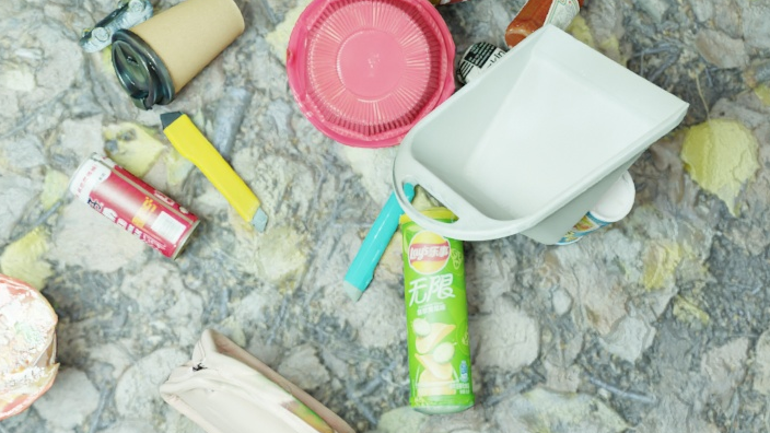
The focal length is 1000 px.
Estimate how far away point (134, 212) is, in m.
1.024
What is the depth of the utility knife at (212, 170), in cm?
109.9
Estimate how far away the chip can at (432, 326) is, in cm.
109.7
